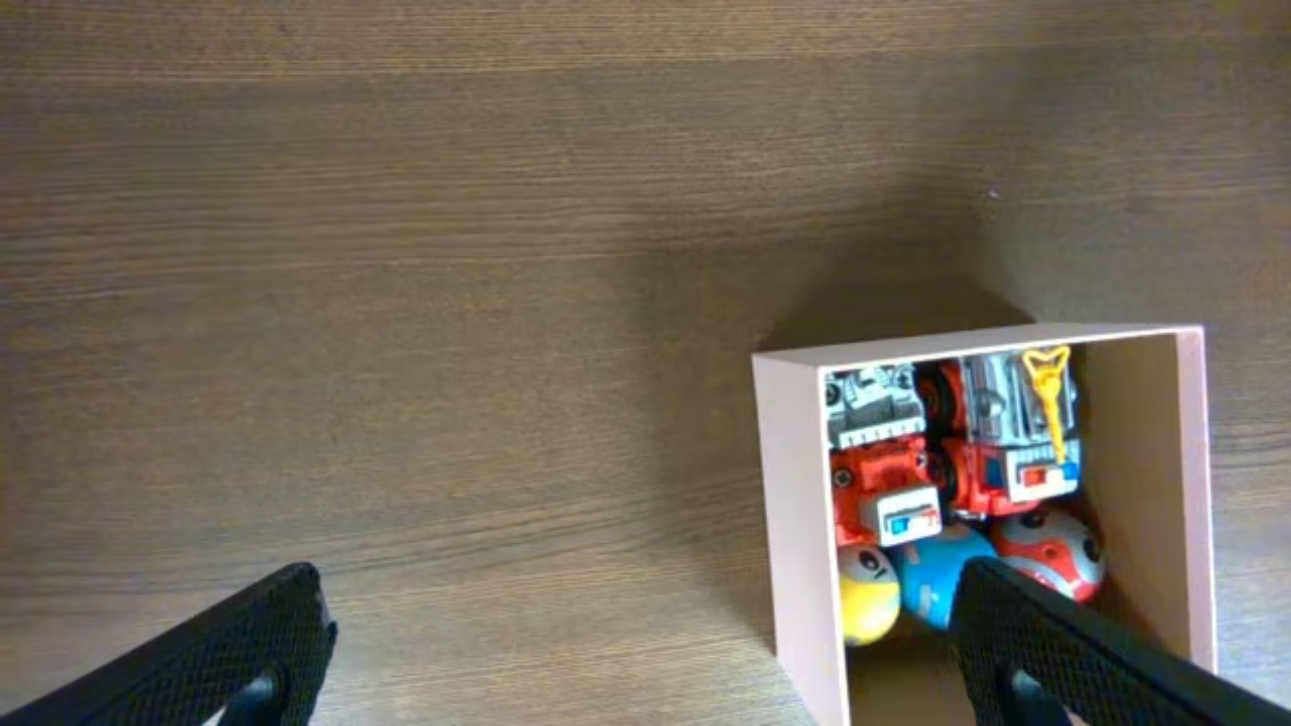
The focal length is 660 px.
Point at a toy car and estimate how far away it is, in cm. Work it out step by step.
Position in the image: (884, 493)
Endpoints: (871, 446), (892, 544)
Size in the image = √((892 - 871)² + (544 - 446)²) = 100 px
True size ≈ 4.7 cm
Depth = focal length · true size / size in the image = 660 · 4.7 / 100 = 31.0 cm
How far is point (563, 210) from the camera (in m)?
0.36
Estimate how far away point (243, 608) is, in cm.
7.7
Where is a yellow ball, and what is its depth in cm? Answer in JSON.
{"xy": [868, 575], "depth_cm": 34.0}
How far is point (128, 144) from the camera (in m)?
0.34
